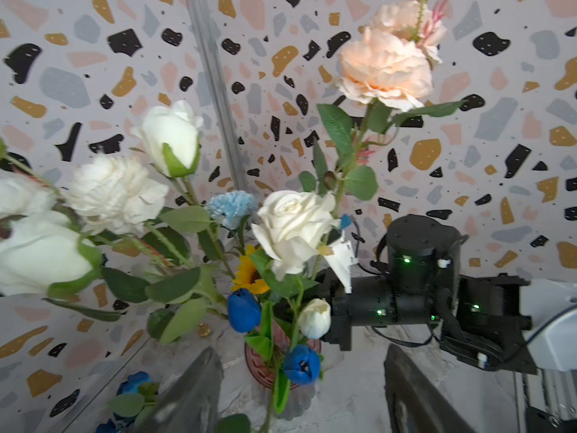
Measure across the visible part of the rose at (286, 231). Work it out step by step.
Real size ≈ 7.1 cm
Edges: (261, 245), (333, 208)
Apparent size = √((333 - 261)² + (245 - 208)²) = 81 px
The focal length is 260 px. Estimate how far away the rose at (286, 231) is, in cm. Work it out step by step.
Depth = focal length × real size / apparent size = 260 × 7.1 / 81 = 22.8 cm
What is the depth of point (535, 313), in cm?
23.1
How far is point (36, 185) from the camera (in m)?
0.184
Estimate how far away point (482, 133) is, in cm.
45.6
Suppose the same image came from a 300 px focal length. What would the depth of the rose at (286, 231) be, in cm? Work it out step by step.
Depth = focal length × real size / apparent size = 300 × 7.1 / 81 = 26.3 cm
